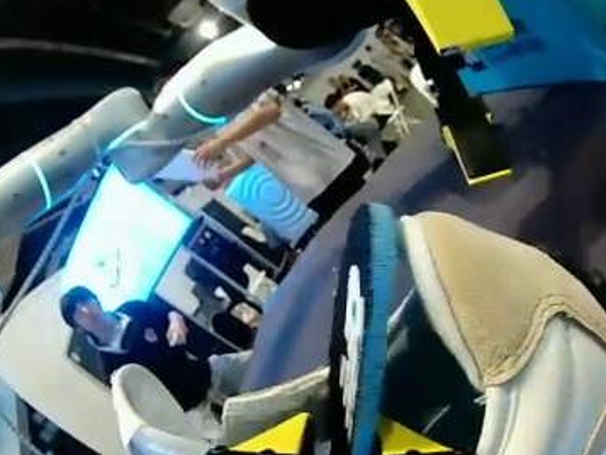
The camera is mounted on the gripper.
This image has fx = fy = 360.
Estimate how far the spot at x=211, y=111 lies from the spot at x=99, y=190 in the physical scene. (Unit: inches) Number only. 74.7
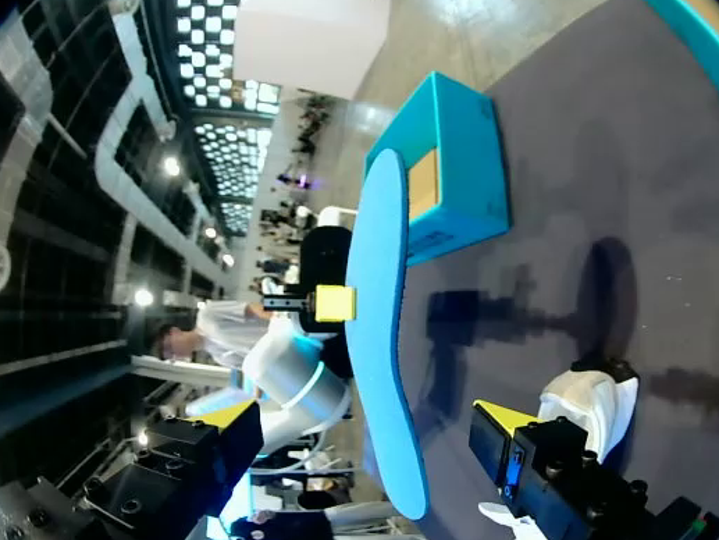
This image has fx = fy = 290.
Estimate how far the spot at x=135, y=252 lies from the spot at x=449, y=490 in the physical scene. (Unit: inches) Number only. 284.2
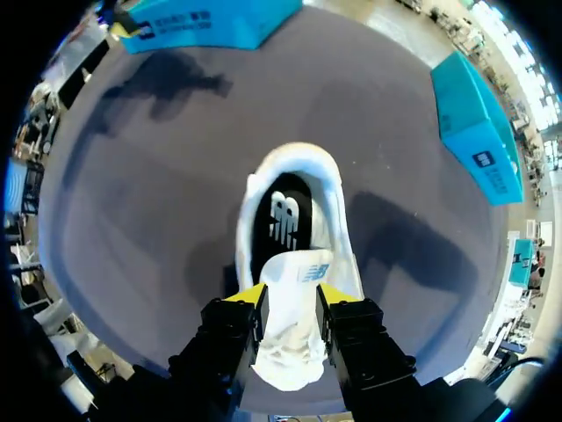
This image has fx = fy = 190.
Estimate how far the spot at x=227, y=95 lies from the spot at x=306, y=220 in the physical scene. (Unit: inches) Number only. 8.3
